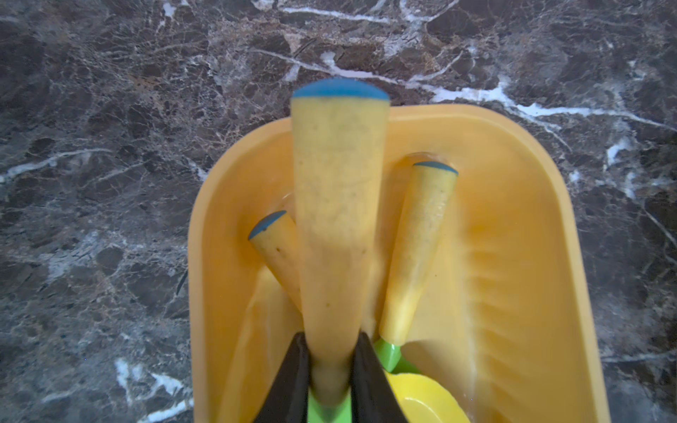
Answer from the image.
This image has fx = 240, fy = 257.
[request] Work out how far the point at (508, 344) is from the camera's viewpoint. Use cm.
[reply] 13.6 centimeters.
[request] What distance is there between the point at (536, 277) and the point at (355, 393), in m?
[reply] 0.107 meters.
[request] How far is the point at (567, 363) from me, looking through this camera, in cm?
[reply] 10.5 centimeters.
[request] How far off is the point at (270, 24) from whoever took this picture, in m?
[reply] 0.175 meters.
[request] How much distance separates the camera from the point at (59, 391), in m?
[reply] 0.148 meters.
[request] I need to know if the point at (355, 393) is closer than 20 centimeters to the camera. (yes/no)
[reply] Yes.
